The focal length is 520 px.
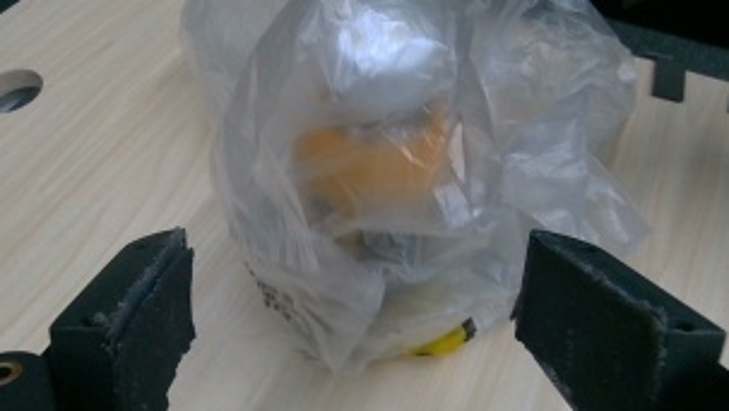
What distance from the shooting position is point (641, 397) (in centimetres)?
7.4

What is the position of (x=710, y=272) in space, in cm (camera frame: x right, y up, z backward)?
(19.3, -3.8, -31.1)

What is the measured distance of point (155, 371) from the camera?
7.8 cm

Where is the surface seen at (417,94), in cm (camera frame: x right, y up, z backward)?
(1.5, 3.2, -15.8)

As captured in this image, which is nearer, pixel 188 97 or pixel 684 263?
pixel 684 263

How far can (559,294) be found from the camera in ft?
0.300

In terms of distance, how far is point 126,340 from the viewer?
68 millimetres

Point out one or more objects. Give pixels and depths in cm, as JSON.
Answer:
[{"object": "orange-labelled bottle", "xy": [371, 164], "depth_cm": 16.5}]

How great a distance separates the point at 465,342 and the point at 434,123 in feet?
0.479

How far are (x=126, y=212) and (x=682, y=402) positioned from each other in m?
0.306

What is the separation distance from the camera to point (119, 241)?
29.8 cm

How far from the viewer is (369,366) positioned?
0.863 feet

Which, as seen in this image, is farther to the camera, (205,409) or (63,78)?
(63,78)

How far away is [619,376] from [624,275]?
15 millimetres

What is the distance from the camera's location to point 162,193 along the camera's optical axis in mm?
321

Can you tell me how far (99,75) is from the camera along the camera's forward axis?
0.386 meters

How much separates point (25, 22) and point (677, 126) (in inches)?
20.10

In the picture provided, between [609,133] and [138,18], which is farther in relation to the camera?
[138,18]
